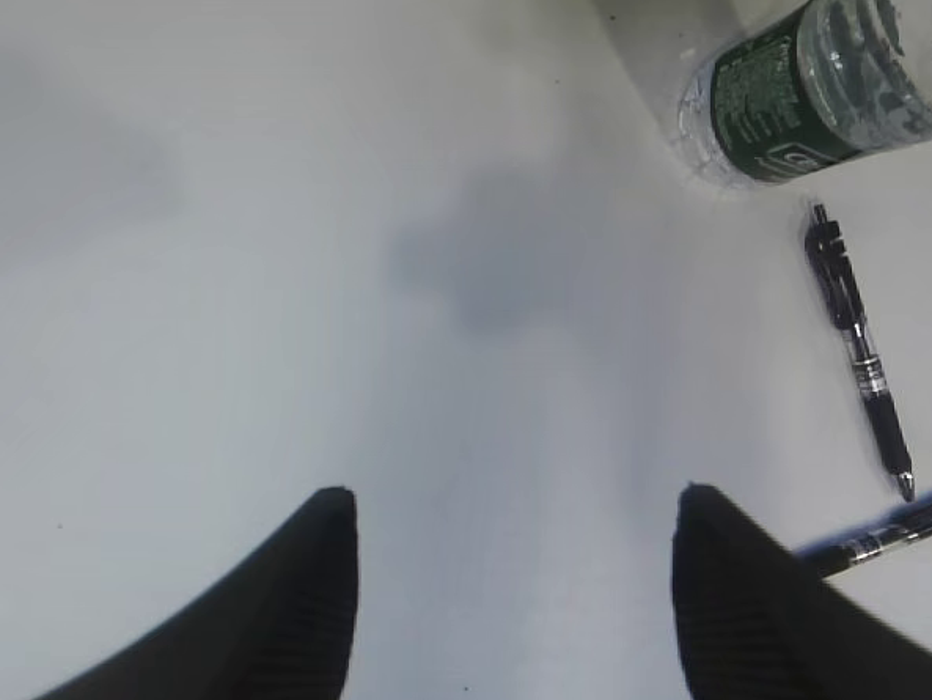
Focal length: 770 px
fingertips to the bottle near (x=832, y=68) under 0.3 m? Yes.
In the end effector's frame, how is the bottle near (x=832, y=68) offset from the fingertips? Right: 0.103 m / up: 0.064 m / forward: 0.167 m.
